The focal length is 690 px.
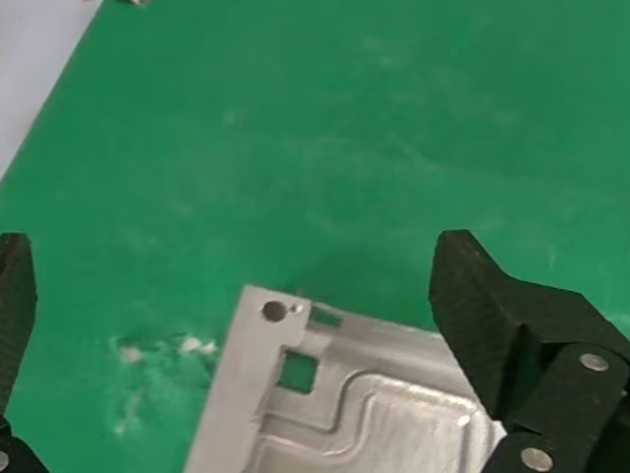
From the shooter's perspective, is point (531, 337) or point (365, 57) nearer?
point (531, 337)

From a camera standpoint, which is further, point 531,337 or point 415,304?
point 415,304

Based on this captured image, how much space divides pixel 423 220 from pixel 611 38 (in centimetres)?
13.7

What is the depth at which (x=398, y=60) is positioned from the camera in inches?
13.04

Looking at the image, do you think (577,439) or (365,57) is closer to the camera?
(577,439)

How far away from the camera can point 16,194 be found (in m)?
0.284

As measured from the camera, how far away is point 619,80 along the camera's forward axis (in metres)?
0.331

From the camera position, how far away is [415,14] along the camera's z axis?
0.347 m

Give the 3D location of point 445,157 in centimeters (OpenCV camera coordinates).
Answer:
(5.3, -3.4, 30.4)

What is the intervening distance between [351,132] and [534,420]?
219mm

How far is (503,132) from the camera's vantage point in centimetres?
31.3

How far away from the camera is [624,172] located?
30.6cm

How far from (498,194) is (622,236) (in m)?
0.047

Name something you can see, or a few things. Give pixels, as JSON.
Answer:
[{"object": "silver plate", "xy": [349, 434]}]

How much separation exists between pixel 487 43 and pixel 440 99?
1.70 inches

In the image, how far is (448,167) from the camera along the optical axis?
0.302 m

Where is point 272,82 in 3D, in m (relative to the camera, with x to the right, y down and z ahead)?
(-0.021, -0.072, 0.321)

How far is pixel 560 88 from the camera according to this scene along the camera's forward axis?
0.326m
